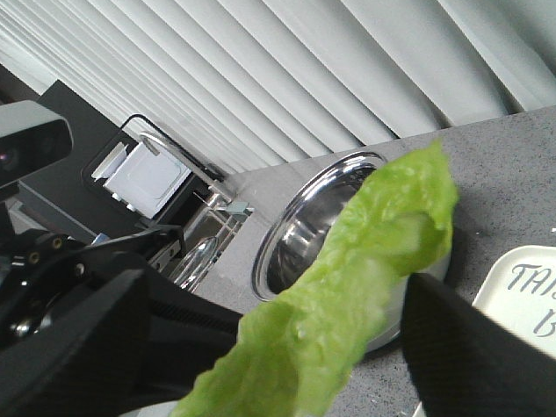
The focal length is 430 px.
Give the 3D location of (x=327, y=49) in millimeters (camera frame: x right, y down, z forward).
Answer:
(86, -277, 752)

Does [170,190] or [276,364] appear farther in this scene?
[170,190]

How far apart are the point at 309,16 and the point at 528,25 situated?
337 mm

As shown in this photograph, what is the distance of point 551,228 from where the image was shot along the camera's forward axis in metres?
0.463

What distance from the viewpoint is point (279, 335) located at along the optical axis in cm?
12.2

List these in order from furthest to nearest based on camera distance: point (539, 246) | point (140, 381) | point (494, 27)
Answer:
point (494, 27), point (539, 246), point (140, 381)

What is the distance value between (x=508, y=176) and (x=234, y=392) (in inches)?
21.88

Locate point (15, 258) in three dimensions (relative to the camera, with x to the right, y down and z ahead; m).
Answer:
(-0.107, 0.020, 0.181)

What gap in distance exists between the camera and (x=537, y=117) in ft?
1.954

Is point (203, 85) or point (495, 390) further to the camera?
point (203, 85)

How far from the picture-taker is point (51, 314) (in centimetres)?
16.2

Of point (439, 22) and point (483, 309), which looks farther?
point (439, 22)

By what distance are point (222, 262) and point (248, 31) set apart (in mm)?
620

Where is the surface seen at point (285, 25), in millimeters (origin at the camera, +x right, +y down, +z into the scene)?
(13, -339, 800)

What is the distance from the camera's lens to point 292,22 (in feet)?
2.490

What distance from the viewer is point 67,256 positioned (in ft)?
0.613

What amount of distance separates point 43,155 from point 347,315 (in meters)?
0.158

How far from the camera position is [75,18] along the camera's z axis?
1355mm

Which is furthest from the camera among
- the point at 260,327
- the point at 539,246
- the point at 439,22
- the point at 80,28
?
the point at 80,28

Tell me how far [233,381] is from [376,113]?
75.9cm

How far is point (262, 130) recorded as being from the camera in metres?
1.255

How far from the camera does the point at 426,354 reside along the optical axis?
0.105m

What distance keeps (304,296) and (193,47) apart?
1.038 m
